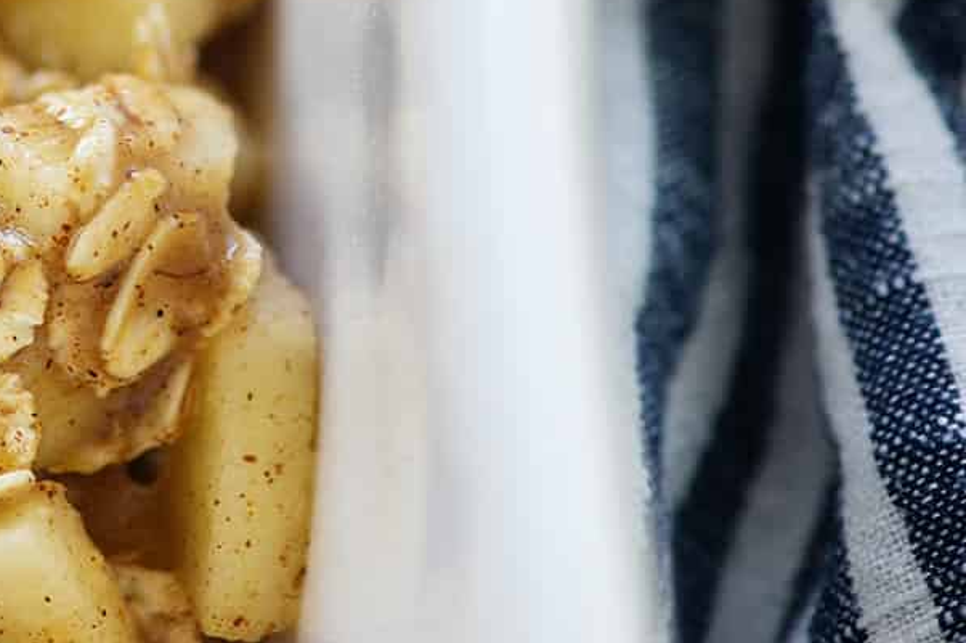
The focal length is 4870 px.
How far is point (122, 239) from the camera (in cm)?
27.5
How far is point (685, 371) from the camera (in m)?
0.303
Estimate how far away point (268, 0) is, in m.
0.303
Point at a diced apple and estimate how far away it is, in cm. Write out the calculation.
Pixel: (247, 467)
Edges: (231, 637), (268, 268)
Apparent size = √((268 − 231)² + (637 − 268)²) = 371 px
Actual size ≈ 2.1 cm
Depth = focal length × actual size / apparent size = 4870 × 2.1 / 371 = 27.6 cm
